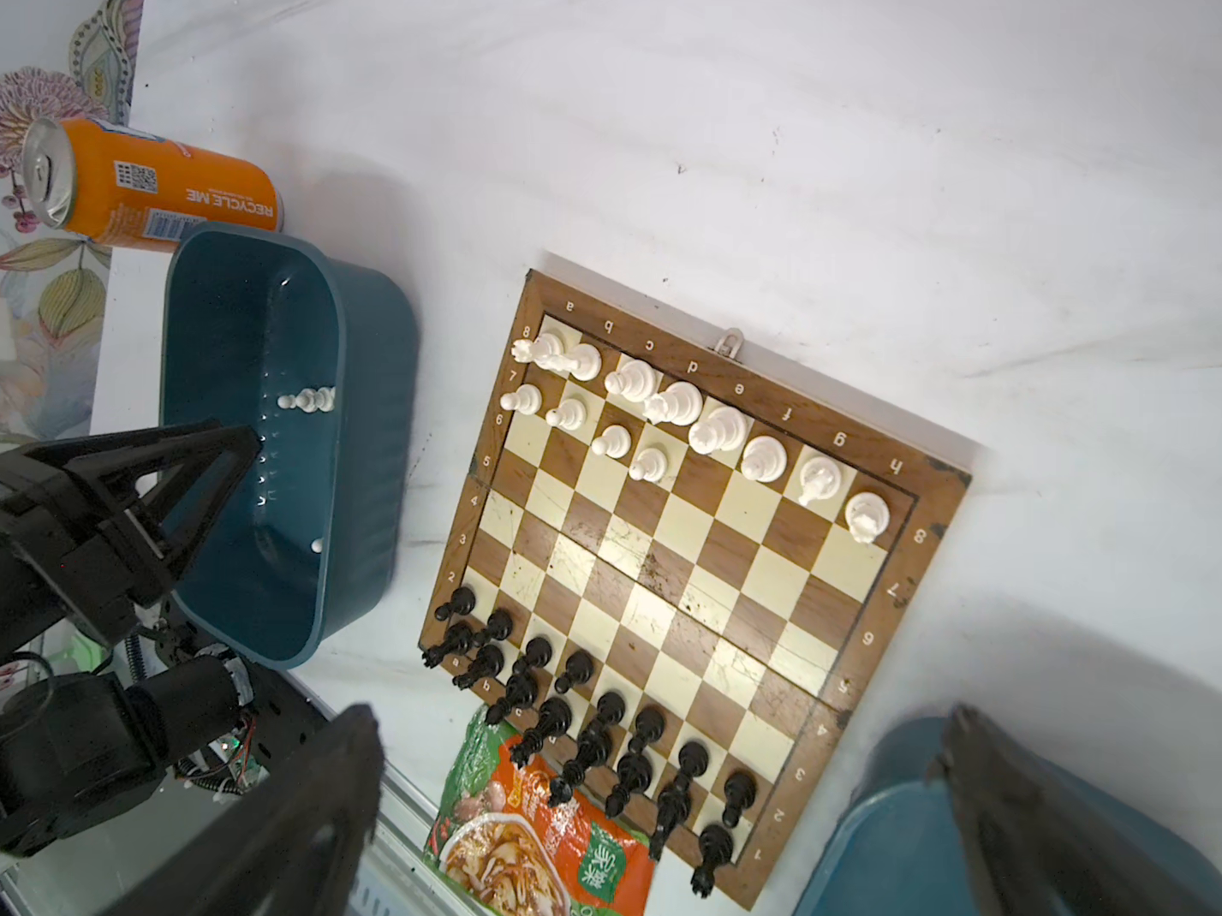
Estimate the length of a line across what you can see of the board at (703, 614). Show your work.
Real span ≈ 23.9 cm
Opposite edges: (461, 498), (863, 692)
Apparent span = √((863 − 461)² + (692 − 498)²) = 446 px
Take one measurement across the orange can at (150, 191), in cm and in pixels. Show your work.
Real span ≈ 6.3 cm
Opposite edges: (135, 248), (165, 139)
Apparent span = √((165 − 135)² + (248 − 139)²) = 113 px
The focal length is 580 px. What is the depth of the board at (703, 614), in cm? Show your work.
Depth = focal length × real span / apparent span = 580 × 23.9 / 446 = 31.1 cm
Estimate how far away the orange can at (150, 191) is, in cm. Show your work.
Depth = focal length × real span / apparent span = 580 × 6.3 / 113 = 32.3 cm
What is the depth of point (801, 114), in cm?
27.1
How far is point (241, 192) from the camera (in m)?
0.380
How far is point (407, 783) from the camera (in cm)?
40.7
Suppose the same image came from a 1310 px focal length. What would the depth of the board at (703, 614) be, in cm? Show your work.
Depth = focal length × real span / apparent span = 1310 × 23.9 / 446 = 70.2 cm
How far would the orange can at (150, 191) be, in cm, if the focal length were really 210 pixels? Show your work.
Depth = focal length × real span / apparent span = 210 × 6.3 / 113 = 11.7 cm
